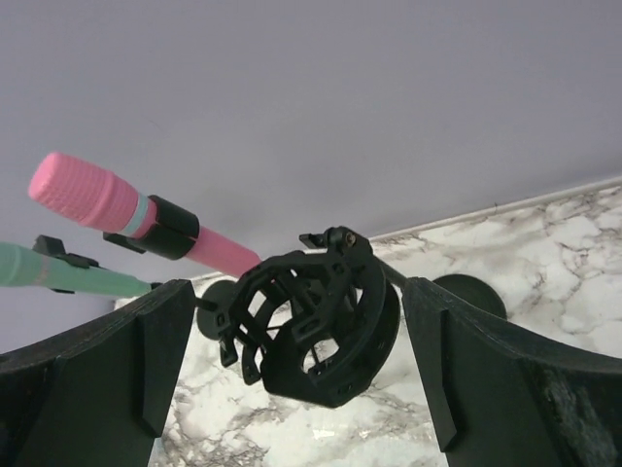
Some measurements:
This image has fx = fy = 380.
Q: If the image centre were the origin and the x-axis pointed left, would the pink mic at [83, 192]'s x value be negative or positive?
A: Positive.
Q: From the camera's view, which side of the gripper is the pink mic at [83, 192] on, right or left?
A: Left.
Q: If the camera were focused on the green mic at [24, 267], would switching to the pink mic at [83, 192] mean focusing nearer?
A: Yes.
